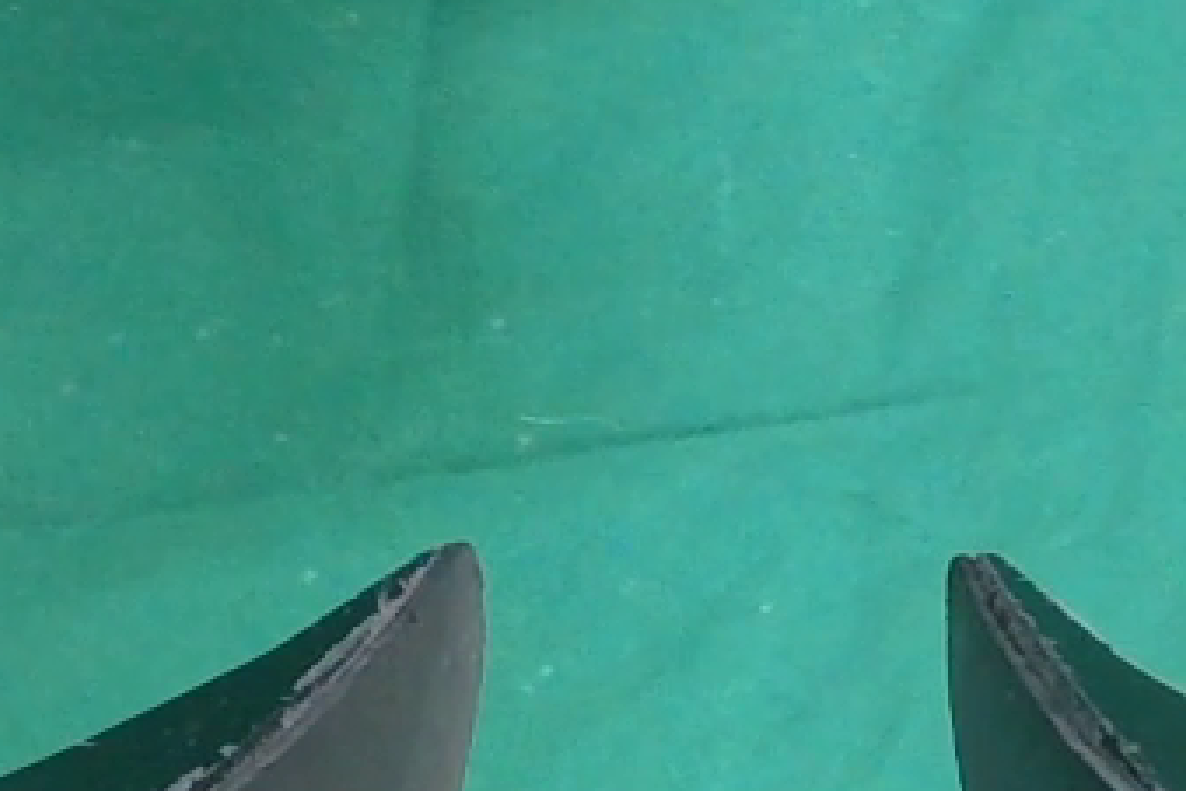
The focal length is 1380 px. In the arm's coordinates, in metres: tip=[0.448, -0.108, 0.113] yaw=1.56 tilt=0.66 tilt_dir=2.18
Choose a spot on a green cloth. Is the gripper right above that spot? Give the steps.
Green cloth: pixel (722, 89)
Going straight down, the gripper lands at: (424, 274)
Offset right in the image ≈ 0.055 m
Offset up in the image ≈ 0.022 m
Image right, in the arm's axes = (cos(yaw), sin(yaw)) = (cos(1.56), sin(1.56)) = (0.011, 1.000)
Image up, in the arm's axes = (-sin(yaw), cos(yaw)) = (-1.000, 0.011)
Move = offset right × image right + offset up × image up = 0.055 × (0.011, 1.000) + 0.022 × (-1.000, 0.011) = (-0.021, 0.055) m
Target = tip + move = (0.448, -0.108) + (-0.021, 0.055) = (0.427, -0.053) m
Distance to move = √((-0.021)² + 0.055²) = 0.059 m
Lined up (within 0.02 m)? 0.059 ≥ 0.02, so no
